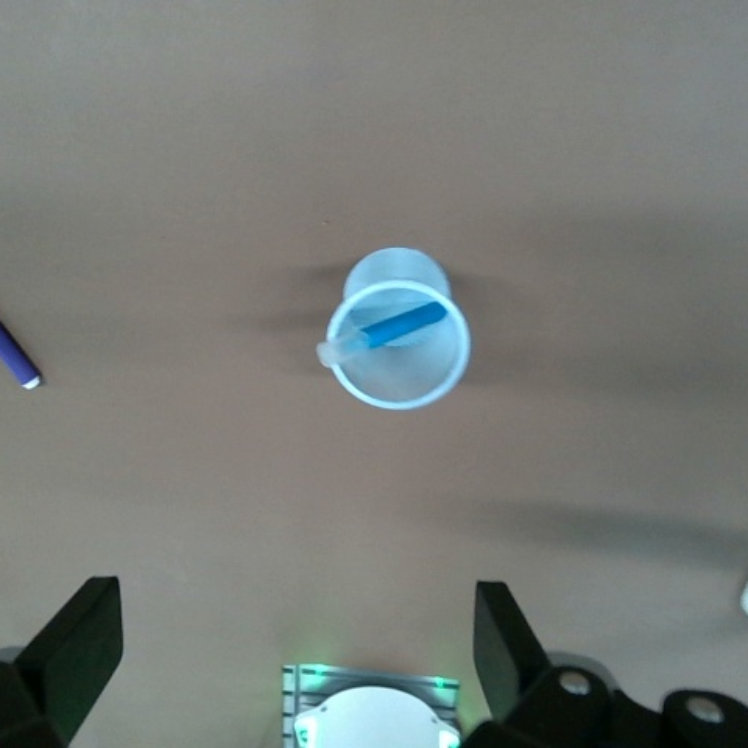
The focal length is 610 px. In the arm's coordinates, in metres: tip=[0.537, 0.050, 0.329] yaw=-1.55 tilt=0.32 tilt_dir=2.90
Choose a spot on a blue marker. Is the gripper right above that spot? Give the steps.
Blue marker: pixel (334, 351)
Going straight down, the gripper lands at: (354, 311)
Offset right in the image ≈ -0.014 m
Offset up in the image ≈ -0.025 m
Image right, in the arm's axes = (cos(yaw), sin(yaw)) = (cos(-1.55), sin(-1.55)) = (0.021, -1.000)
Image up, in the arm's axes = (-sin(yaw), cos(yaw)) = (1.000, 0.021)
Move = offset right × image right + offset up × image up = -0.014 × (0.021, -1.000) + (-0.025) × (1.000, 0.021) = (-0.025, 0.013) m
Goal = tip + move = (0.537, 0.050) + (-0.025, 0.013) = (0.512, 0.063) m
Length of the move = √((-0.025)² + 0.013²) = 0.028 m
Lined up (within 0.02 m)? 0.028 ≥ 0.02, so no
